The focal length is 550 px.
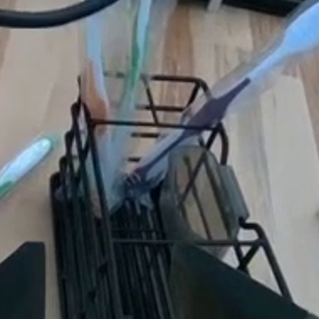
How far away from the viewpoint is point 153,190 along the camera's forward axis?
13.96 inches

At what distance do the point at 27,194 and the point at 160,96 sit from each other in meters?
0.16

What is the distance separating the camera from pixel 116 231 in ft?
1.10

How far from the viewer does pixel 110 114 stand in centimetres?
28.4

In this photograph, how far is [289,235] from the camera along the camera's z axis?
15.62 inches

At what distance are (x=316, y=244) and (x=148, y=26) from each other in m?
0.22

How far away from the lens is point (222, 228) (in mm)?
276

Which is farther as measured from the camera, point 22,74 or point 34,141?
point 22,74

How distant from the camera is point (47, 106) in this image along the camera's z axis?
1.382 feet

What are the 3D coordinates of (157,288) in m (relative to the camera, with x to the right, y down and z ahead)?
(-0.003, 0.075, 0.322)

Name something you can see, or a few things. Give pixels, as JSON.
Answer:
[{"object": "station", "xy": [150, 254]}]

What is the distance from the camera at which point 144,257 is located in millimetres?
334

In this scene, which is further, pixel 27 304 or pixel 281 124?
pixel 281 124

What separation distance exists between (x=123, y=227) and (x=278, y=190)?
0.458 feet

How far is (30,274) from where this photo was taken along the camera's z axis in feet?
0.28

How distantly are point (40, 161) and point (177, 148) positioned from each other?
0.364 feet

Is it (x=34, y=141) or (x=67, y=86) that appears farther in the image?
(x=67, y=86)

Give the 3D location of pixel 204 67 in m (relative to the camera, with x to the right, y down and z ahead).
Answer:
(0.037, -0.082, 0.512)
